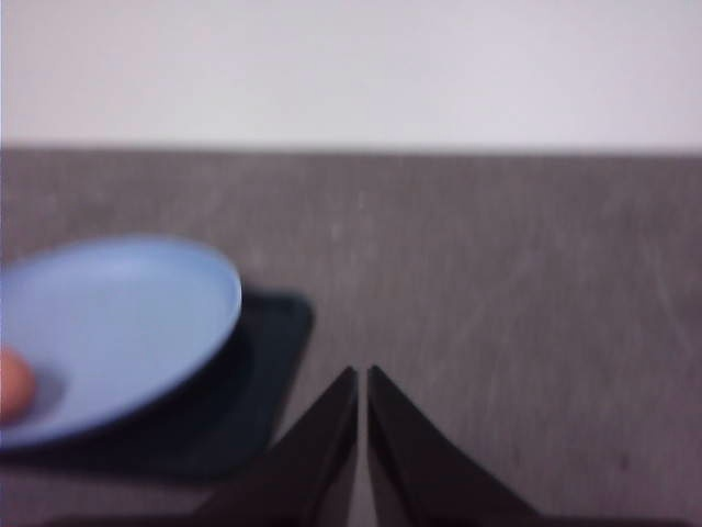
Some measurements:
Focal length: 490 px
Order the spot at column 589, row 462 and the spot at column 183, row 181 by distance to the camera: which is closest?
The spot at column 589, row 462.
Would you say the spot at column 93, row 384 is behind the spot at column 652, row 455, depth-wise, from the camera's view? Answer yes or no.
Yes.
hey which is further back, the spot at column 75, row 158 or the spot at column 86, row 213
The spot at column 75, row 158.
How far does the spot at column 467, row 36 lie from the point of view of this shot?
62.0 cm.
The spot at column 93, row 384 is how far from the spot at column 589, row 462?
27.6 cm.
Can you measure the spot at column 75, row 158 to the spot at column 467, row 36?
53.9 cm.
